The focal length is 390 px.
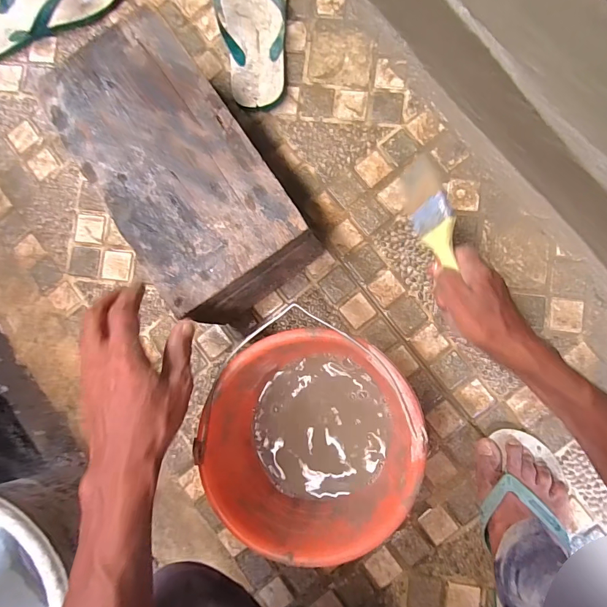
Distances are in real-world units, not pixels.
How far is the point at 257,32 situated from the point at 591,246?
1.899 ft

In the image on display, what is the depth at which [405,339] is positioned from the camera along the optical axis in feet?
1.796

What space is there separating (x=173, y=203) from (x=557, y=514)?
2.006ft

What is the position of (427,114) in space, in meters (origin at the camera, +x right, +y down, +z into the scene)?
(0.187, -0.280, 0.560)

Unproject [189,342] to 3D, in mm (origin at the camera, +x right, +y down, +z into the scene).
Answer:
(-110, 39, 400)

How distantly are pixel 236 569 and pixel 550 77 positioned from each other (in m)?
0.765

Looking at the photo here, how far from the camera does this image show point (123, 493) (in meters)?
0.315

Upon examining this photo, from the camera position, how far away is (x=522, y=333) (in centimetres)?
34.4

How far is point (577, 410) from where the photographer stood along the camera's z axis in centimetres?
31.3

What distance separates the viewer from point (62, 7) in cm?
63.1

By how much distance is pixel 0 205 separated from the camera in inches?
26.17

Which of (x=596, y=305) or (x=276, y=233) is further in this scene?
(x=596, y=305)

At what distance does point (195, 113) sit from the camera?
471 millimetres

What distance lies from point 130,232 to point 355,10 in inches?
18.52

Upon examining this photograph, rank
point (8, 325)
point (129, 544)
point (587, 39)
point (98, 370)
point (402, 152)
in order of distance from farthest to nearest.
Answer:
point (8, 325) → point (402, 152) → point (587, 39) → point (98, 370) → point (129, 544)

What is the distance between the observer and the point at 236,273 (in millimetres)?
454

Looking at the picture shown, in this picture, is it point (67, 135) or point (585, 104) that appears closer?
point (585, 104)

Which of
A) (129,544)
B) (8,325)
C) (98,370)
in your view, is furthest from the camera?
(8,325)

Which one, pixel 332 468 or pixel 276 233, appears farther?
pixel 332 468

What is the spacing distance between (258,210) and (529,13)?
396mm

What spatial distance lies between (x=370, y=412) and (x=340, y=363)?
0.072 metres

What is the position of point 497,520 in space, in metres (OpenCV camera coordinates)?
(0.247, 0.275, 0.461)

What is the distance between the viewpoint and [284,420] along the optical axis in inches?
20.06
